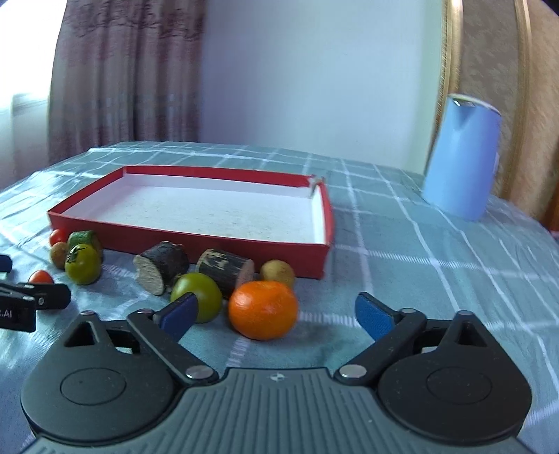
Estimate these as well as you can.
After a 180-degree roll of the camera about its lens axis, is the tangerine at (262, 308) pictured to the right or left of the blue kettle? right
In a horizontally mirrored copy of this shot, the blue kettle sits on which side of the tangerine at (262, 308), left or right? left
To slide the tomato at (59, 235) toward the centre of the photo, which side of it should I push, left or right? left
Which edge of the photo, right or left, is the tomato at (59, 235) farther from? right
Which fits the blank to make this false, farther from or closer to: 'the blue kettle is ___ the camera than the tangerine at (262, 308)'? closer to
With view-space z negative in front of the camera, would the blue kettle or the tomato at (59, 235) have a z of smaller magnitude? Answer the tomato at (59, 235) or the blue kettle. the tomato
